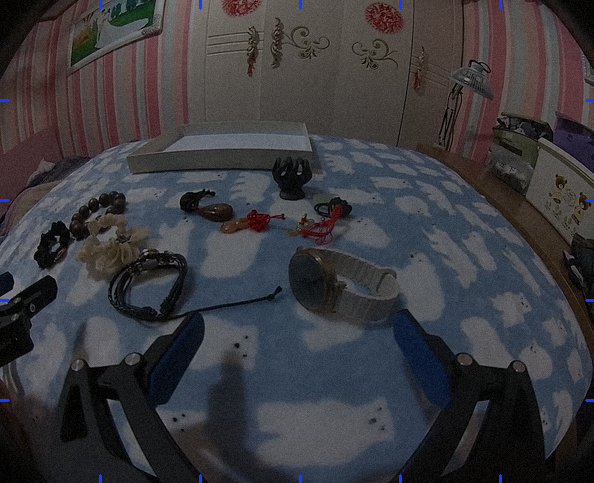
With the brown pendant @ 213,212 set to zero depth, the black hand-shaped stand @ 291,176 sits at 3.7 cm.
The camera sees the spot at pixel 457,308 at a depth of 15.9 cm.
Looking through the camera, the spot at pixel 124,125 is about 147.3 cm away.
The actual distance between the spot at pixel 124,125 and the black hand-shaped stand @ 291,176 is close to 227.5 cm.
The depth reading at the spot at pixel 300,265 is 15.4 cm.
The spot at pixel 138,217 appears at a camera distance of 22.3 cm.
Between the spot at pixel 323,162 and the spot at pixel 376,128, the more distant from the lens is the spot at pixel 376,128.
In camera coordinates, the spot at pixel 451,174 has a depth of 44.4 cm.
